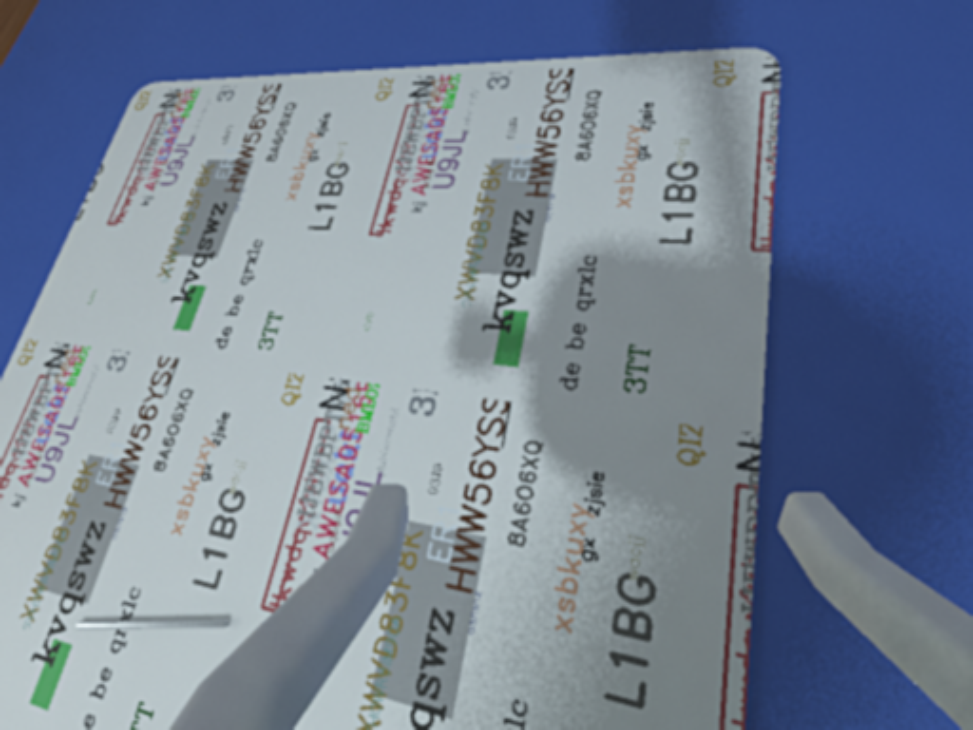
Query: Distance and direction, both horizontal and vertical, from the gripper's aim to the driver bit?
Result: left 15.8 cm and down 10.0 cm
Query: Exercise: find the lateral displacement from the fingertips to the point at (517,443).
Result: left 1.5 cm
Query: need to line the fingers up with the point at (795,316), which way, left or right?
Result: right
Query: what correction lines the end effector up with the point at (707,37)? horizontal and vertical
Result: right 7.1 cm and up 10.8 cm
